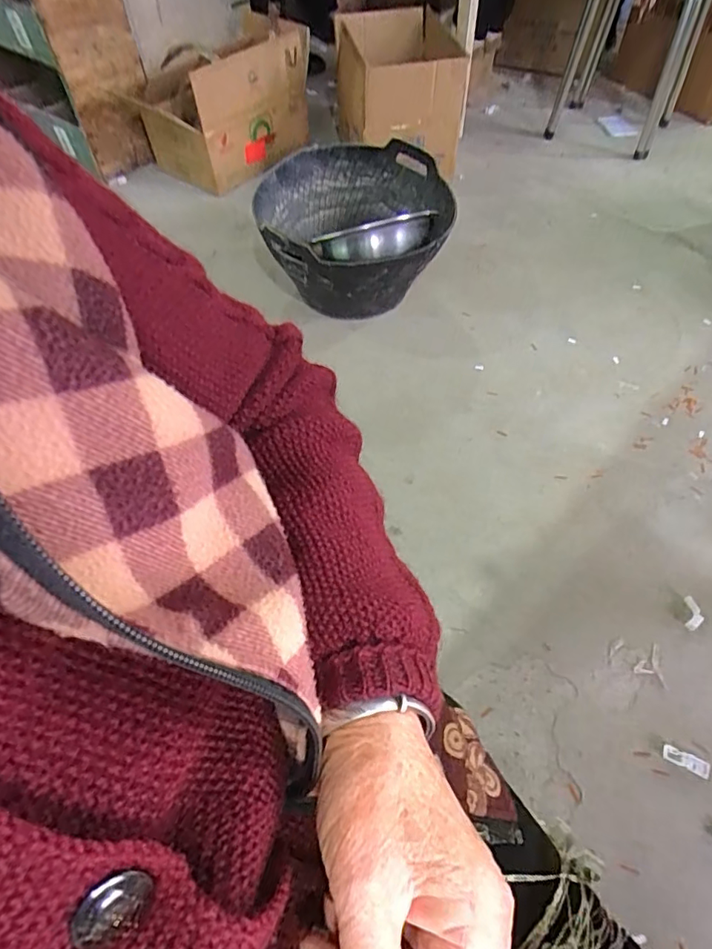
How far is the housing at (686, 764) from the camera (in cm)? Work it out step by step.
Endpoints: (662, 748), (710, 773)
Physical size ≈ 7.2 cm
Size in pixels = sqrt((710 - 662)^2 + (773 - 748)^2) = 54 px
Focal length ≈ 510 px
Distance from the camera = focal length * physical size / size in pixels = 510 * 7.2 / 54 = 68.0 cm
